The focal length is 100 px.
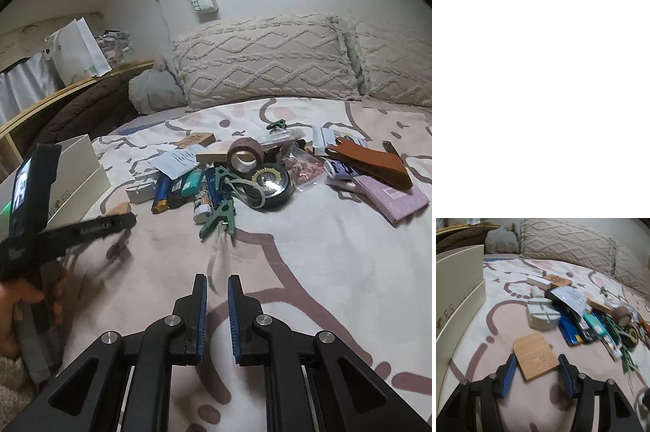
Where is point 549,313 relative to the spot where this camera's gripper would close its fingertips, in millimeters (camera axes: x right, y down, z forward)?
(19, -60, 25)

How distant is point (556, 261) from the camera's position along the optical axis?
0.32m

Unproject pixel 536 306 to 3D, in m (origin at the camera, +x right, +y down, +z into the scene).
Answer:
(-0.012, -0.032, 0.171)

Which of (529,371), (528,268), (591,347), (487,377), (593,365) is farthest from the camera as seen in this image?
(528,268)

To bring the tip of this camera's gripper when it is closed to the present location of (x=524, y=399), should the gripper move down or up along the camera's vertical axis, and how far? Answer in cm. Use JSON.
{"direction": "down", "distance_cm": 3.4}

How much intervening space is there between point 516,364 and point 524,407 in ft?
0.17

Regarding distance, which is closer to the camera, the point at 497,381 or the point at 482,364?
the point at 497,381

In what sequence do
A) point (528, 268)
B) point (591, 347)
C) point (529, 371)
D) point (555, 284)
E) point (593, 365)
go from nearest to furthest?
point (529, 371), point (593, 365), point (591, 347), point (555, 284), point (528, 268)

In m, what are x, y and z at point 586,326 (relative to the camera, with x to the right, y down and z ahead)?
(0.071, 0.002, 0.156)

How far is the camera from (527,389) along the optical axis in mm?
91

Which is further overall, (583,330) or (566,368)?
(583,330)

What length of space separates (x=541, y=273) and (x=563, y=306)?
0.17 metres

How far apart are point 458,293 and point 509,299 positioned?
0.11 m

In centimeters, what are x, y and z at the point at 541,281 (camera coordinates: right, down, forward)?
(-0.2, -10.8, 23.4)

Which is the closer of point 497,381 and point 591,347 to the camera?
point 497,381

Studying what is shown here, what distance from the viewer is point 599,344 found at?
0.479 feet

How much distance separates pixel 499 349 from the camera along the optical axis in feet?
0.39

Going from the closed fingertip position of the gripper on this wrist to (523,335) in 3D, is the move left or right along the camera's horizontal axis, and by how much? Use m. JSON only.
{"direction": "left", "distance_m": 0.019}

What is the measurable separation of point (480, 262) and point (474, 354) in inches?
5.67

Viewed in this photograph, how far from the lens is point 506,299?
19.3 centimetres

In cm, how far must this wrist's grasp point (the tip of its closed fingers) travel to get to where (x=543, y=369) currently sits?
3.0

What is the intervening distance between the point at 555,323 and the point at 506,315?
8.1 centimetres

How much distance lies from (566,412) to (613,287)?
0.43 m

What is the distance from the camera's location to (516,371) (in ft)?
0.34

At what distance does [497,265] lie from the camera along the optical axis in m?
0.30

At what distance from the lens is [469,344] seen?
0.372 ft

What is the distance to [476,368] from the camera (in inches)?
3.70
